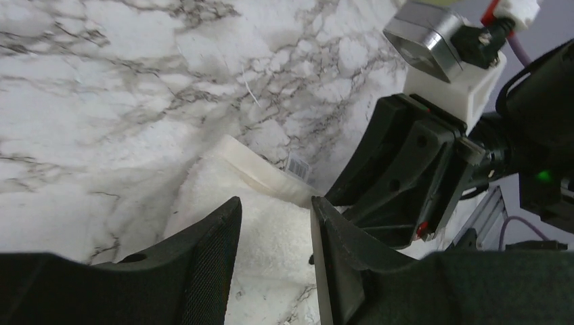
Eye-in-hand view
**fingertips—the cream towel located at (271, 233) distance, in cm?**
4.2

